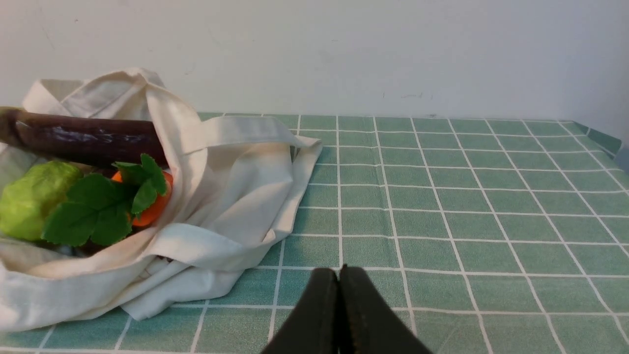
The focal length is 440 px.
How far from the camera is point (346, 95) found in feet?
2.042

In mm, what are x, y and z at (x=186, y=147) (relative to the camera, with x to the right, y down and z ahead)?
(-109, -28, 380)

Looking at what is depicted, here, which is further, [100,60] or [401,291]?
[100,60]

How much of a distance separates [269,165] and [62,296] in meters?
0.238

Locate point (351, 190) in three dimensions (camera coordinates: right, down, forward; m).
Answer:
(0.041, 0.010, 0.489)

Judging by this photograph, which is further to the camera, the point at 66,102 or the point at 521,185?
the point at 521,185

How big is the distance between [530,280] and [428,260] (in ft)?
0.292

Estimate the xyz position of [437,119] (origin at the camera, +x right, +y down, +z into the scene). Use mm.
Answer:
(180, -90, 649)

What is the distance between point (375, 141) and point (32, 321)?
0.423m

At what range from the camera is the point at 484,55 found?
1.950 ft

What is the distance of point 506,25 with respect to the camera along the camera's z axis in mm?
569

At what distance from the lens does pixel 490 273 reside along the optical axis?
39.9 cm

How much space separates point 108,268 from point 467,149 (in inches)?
17.99

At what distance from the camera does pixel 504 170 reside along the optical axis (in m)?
0.545

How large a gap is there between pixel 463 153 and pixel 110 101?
41.3 centimetres

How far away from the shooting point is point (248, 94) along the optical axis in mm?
613

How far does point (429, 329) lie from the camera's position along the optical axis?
0.343 m

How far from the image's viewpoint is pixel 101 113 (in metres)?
0.420

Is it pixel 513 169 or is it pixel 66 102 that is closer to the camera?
pixel 66 102

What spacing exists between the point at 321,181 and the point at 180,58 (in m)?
0.249

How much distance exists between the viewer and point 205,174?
408mm

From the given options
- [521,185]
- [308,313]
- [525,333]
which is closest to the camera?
[308,313]

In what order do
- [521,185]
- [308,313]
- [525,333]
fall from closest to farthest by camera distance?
[308,313]
[525,333]
[521,185]
